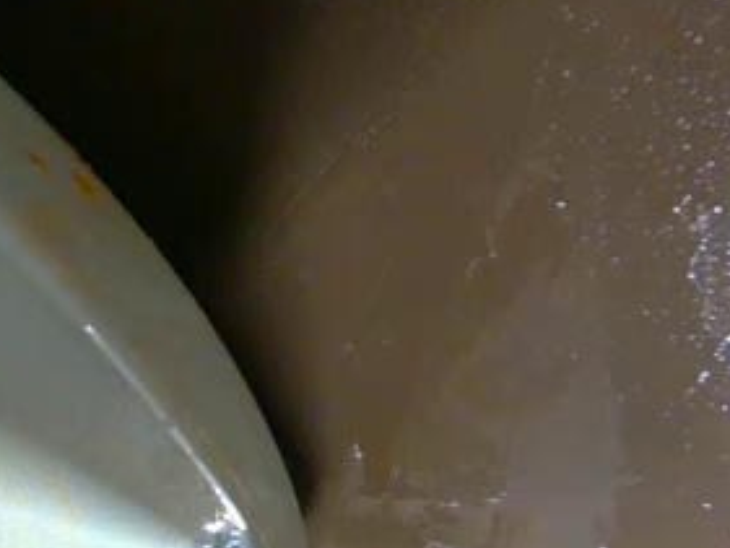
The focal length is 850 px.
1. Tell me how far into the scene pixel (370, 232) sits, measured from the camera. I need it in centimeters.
8.1 cm from the camera.
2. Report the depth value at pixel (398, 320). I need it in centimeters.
8.7 cm from the camera.
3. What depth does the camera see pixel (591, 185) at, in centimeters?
Approximately 7.5 cm.
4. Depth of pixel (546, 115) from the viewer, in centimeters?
Around 7.2 cm.
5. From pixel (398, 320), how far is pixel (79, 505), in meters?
Approximately 0.046 m.
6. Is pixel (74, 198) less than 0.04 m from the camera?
no
